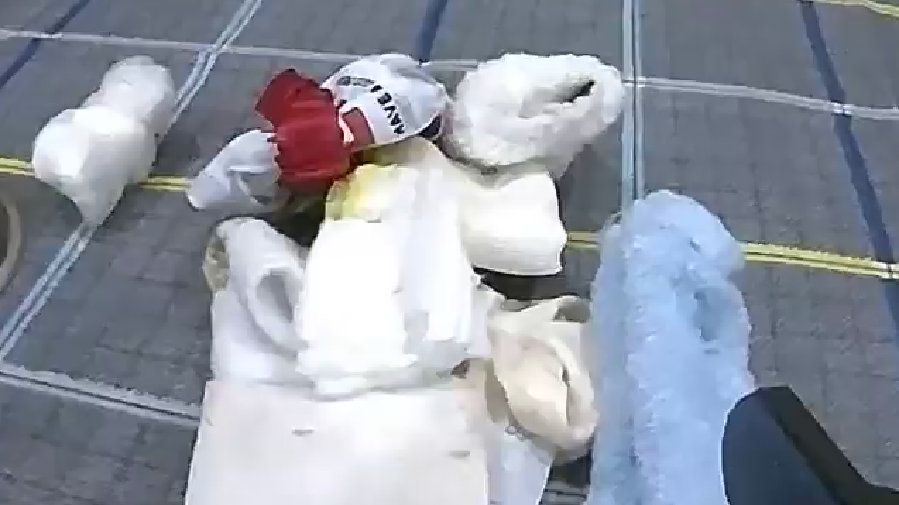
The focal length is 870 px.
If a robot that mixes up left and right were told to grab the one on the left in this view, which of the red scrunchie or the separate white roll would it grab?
the red scrunchie
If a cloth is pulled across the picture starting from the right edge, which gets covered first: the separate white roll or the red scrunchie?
the red scrunchie
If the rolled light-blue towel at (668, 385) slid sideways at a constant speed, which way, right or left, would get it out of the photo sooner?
right
